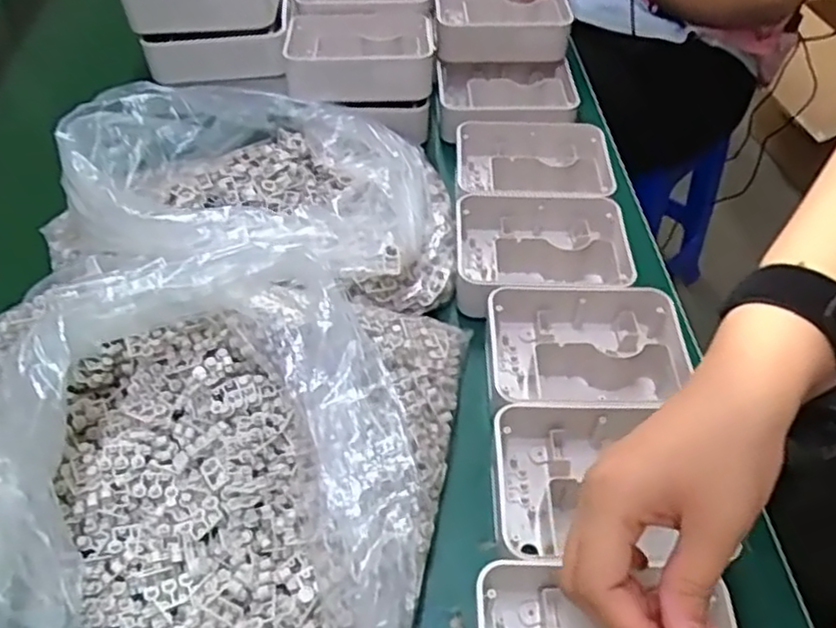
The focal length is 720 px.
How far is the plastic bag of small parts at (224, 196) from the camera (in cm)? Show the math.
Edge pixels: (59, 155), (452, 220)
True size ≈ 29.7 cm
Size in pixels = √((452 - 59)² + (220 - 155)²) = 398 px
Distance = focal length × true size / size in pixels = 720 × 29.7 / 398 = 53.7 cm
